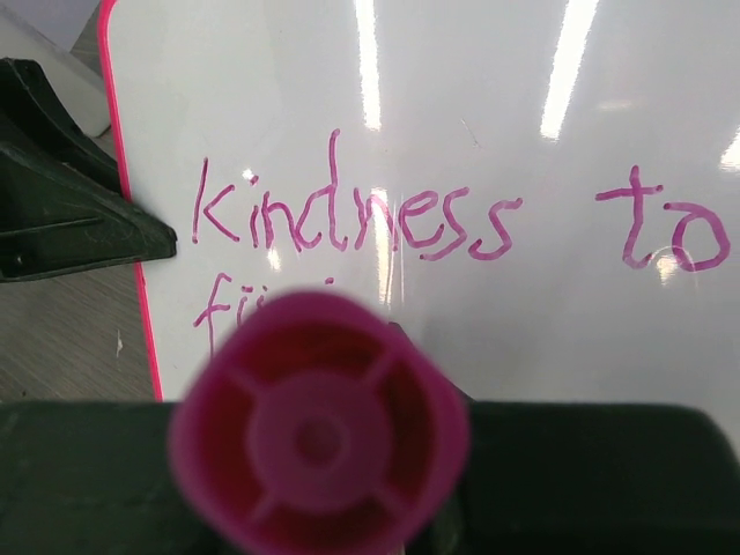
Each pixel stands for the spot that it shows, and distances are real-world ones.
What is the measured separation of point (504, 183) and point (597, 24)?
5.0cm

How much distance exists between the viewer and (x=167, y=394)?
260 millimetres

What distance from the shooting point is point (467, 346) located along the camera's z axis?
0.168 m

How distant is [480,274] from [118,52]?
0.196 metres

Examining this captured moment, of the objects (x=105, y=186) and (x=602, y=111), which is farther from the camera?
(x=105, y=186)

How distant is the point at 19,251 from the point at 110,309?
0.191m

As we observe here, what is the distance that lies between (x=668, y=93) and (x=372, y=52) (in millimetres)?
92

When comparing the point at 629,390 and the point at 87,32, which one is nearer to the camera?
the point at 629,390

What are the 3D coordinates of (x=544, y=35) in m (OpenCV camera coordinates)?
(0.051, -0.071, 0.132)

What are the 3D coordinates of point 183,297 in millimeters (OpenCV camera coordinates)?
(-97, 11, 232)

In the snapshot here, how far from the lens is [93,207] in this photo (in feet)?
0.698

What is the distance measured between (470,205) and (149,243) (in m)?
0.157

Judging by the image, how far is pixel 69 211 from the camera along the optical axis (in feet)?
0.701

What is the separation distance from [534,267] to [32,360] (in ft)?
1.503

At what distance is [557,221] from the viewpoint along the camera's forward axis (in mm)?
143

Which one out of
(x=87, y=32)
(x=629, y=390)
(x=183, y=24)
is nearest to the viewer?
(x=629, y=390)

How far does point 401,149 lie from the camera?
161 millimetres

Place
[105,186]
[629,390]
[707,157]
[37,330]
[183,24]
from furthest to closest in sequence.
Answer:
1. [37,330]
2. [105,186]
3. [183,24]
4. [629,390]
5. [707,157]

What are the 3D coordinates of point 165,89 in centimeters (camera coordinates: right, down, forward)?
(-9.3, -8.5, 20.3)

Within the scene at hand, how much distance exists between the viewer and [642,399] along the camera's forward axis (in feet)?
0.476

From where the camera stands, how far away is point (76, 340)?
39.9cm

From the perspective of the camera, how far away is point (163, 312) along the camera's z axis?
0.796 feet

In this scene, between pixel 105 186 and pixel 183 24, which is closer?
pixel 183 24
